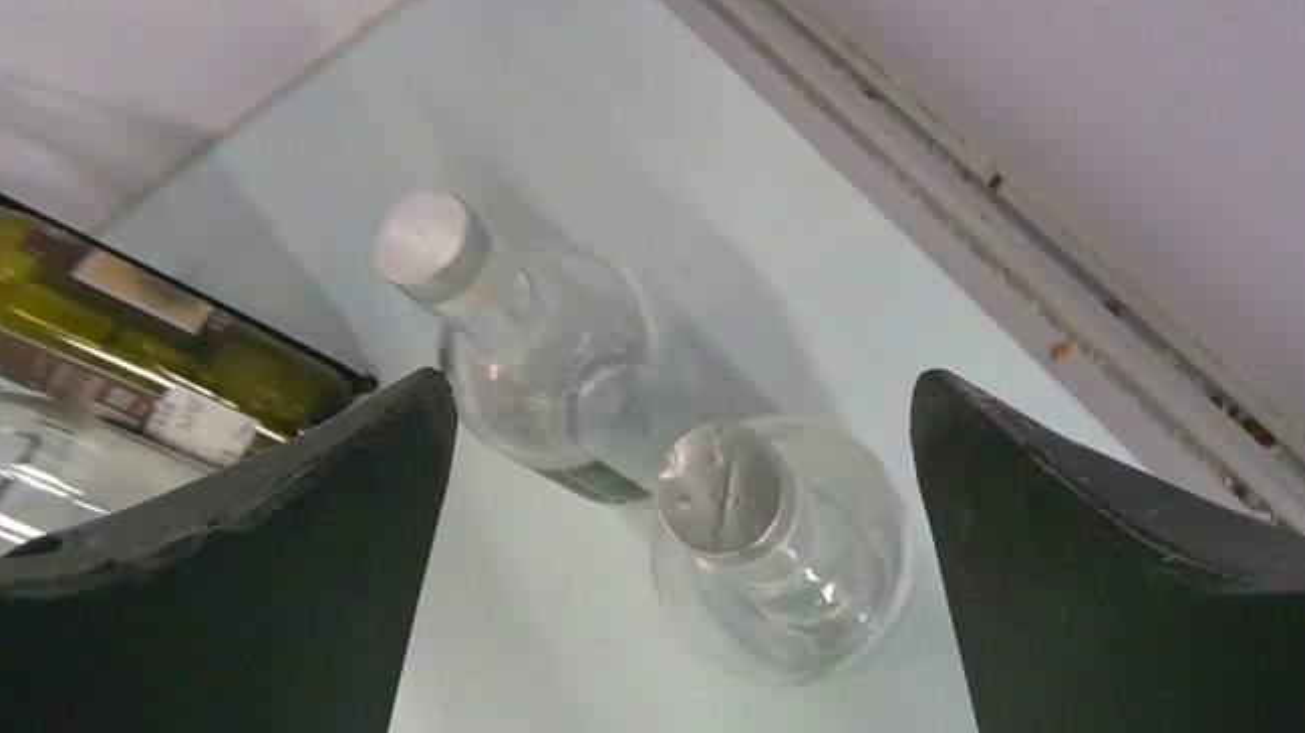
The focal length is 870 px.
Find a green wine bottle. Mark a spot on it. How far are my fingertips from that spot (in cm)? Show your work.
Where the fingertips would meet: at (677, 389), depth ~ 14.9 cm
Green wine bottle: at (19, 299), depth ~ 40.3 cm
Forward = object depth - fingertip depth = 40.3 - 14.9 = 25.4 cm
Right of the fingertips ~ -31.1 cm
Down from the fingertips ~ -1.1 cm
Distance = sqrt(forward**2 + right**2 + down**2) = sqrt(25.4**2 + (-31.1)**2 + (-1.1)**2) = 40.2 cm
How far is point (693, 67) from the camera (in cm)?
56.3
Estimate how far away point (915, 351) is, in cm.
45.0
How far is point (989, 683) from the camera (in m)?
0.11
